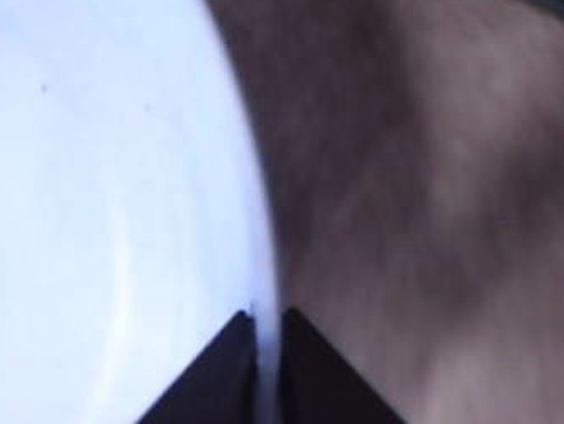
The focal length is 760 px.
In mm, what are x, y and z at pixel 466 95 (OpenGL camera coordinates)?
(30, 19, -124)

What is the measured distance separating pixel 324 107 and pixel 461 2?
29 mm

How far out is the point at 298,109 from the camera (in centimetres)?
13.5

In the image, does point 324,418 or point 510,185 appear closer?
point 324,418

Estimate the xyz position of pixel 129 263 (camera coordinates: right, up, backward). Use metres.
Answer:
(-0.028, -0.010, -0.143)

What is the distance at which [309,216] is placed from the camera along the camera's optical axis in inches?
5.44

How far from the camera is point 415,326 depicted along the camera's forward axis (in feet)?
0.442

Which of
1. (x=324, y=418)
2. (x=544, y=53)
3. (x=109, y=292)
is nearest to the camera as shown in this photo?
(x=324, y=418)

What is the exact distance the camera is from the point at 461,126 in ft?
0.411

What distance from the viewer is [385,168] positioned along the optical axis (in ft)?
0.431

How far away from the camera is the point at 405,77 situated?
12.7 cm

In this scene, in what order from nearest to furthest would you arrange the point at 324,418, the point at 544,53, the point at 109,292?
the point at 324,418 < the point at 544,53 < the point at 109,292

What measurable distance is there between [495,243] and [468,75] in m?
0.028

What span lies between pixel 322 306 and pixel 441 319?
0.021 meters

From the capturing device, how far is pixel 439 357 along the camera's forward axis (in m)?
0.134

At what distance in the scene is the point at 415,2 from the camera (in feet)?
0.407

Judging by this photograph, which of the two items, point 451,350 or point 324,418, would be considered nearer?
point 324,418

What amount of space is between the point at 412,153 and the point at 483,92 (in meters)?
0.015

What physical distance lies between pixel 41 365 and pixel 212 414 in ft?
0.246

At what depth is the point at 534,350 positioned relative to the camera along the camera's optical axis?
0.128 m

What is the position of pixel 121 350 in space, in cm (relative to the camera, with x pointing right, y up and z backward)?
(-3.0, -2.6, -14.6)

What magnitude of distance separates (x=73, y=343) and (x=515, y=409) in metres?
0.081
